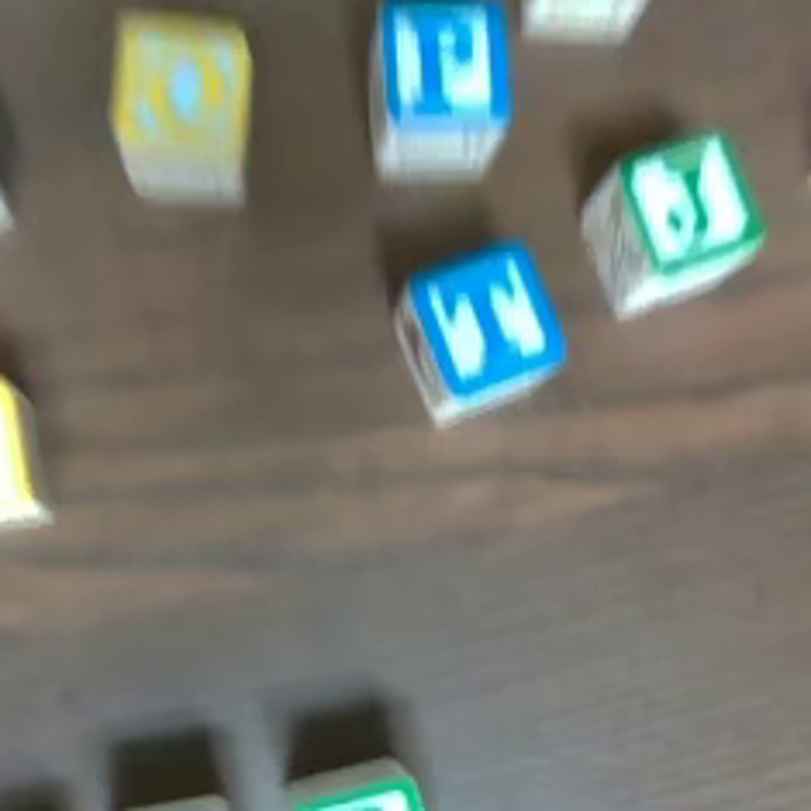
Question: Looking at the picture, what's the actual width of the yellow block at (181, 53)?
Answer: 1.2 inches.

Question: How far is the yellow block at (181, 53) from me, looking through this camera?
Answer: 10.4 inches.

